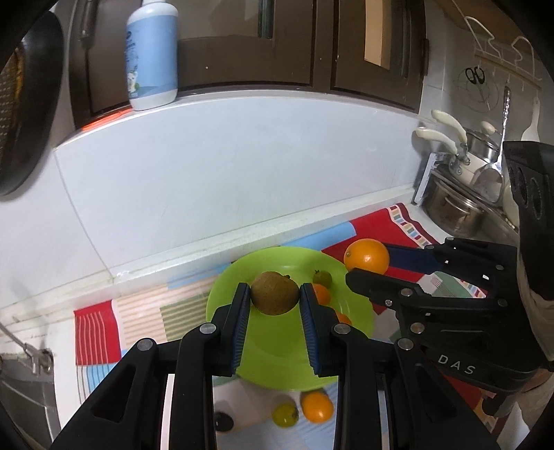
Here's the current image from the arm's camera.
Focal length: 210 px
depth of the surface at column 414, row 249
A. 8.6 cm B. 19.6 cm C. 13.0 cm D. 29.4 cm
C
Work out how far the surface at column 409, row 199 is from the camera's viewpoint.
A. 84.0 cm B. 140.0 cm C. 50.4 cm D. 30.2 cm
C
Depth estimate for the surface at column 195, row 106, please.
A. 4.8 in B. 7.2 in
B
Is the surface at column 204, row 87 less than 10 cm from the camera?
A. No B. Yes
A
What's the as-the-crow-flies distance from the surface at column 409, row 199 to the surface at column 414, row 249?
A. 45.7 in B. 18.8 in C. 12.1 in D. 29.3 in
B
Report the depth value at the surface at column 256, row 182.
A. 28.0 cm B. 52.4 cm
A
